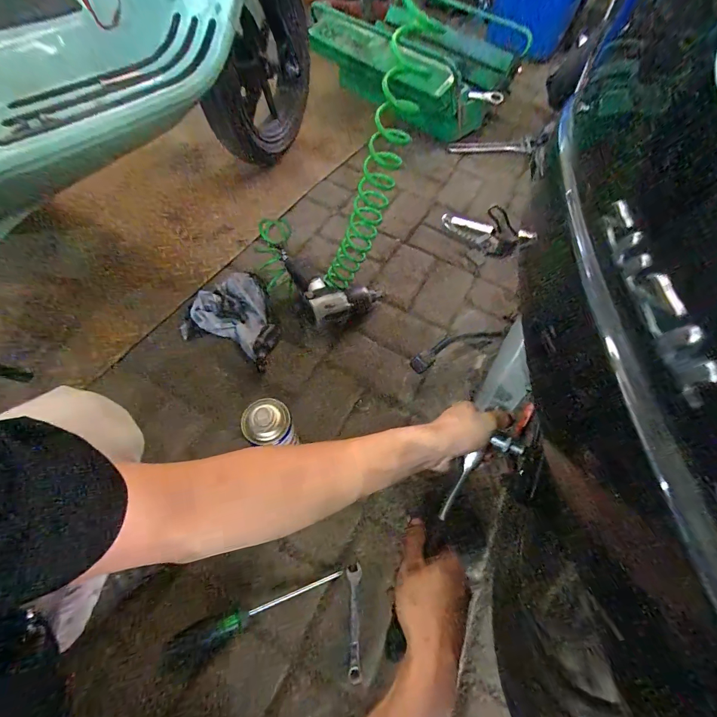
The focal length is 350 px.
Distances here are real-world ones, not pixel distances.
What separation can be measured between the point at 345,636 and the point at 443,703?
1.034 ft

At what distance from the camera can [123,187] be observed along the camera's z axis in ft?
3.405

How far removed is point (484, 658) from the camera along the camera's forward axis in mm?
510

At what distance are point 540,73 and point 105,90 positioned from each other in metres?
1.930

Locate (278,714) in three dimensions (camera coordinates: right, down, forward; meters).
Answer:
(-0.101, 0.448, 0.439)

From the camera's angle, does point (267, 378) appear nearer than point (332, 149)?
Yes

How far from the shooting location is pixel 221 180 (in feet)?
3.573

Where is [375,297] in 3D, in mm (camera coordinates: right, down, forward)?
(40, -142, 811)

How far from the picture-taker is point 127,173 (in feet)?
3.399

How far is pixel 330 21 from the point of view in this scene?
3.727 ft

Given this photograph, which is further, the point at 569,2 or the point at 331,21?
the point at 569,2

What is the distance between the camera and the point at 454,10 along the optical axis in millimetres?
1829

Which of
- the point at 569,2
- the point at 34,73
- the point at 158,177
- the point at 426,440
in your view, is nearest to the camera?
the point at 426,440

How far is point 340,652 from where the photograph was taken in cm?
49.0

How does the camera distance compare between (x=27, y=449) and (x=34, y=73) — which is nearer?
(x=27, y=449)

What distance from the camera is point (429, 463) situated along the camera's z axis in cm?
35.4

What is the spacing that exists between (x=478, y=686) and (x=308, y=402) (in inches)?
20.27

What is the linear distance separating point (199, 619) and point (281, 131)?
1186 mm

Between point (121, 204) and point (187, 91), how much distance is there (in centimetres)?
57.7

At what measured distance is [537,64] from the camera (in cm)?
162.9

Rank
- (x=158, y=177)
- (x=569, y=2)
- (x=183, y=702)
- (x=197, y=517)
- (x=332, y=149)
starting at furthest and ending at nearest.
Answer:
(x=569, y=2)
(x=332, y=149)
(x=158, y=177)
(x=183, y=702)
(x=197, y=517)

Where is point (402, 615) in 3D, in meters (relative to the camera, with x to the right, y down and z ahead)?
(0.037, 0.215, 0.293)

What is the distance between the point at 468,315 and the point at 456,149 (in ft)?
2.493
